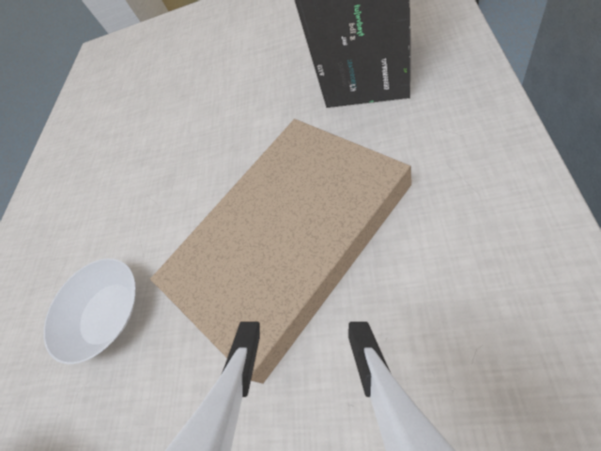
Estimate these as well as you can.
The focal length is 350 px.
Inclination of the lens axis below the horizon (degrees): 56
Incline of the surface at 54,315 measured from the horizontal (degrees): 52
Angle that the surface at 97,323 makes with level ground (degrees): 0
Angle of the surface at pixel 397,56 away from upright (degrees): 0
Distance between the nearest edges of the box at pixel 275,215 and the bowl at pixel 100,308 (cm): 2
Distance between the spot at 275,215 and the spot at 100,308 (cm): 22
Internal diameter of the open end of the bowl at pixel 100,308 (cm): 11
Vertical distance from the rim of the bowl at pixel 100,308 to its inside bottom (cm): 2
